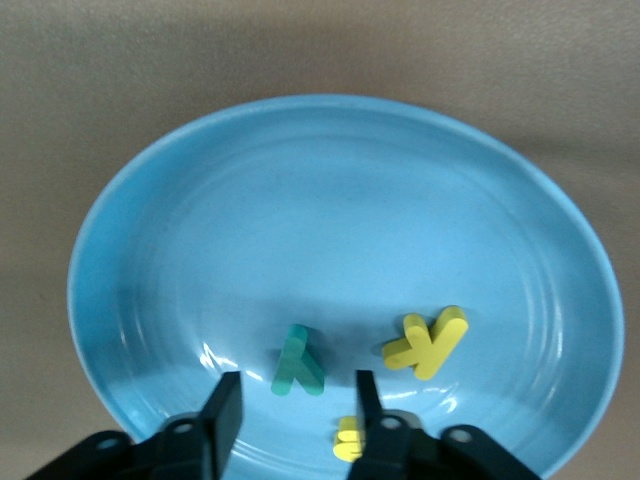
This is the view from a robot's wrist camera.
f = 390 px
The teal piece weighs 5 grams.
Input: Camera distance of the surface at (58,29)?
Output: 12.3 cm
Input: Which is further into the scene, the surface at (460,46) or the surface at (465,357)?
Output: the surface at (465,357)
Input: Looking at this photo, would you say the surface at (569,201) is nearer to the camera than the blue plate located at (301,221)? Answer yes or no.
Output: yes
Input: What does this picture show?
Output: Small teal and yellow pieces lie in a blue oval dish on a brownish surface, with black gripper fingers reaching in from the bottom.
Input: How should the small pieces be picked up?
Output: Pinch them gently by the sides
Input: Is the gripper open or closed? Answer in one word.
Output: Open
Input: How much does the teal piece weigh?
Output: 5 grams
